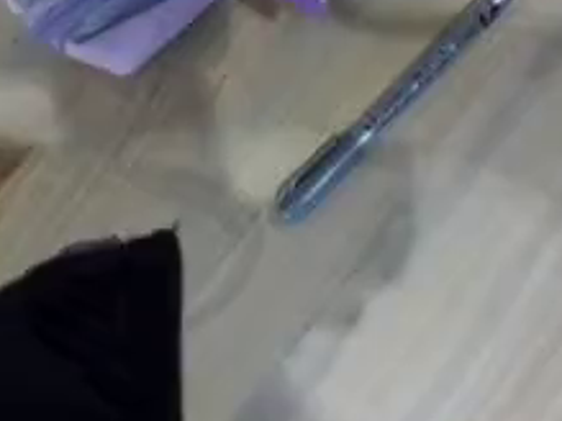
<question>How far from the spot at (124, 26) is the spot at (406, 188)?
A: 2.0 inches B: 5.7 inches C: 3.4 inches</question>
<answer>B</answer>
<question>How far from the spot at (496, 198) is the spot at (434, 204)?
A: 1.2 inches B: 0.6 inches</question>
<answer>A</answer>
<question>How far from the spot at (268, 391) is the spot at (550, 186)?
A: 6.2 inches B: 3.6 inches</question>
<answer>A</answer>
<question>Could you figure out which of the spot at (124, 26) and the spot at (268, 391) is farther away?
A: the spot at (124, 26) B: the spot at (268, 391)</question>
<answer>B</answer>
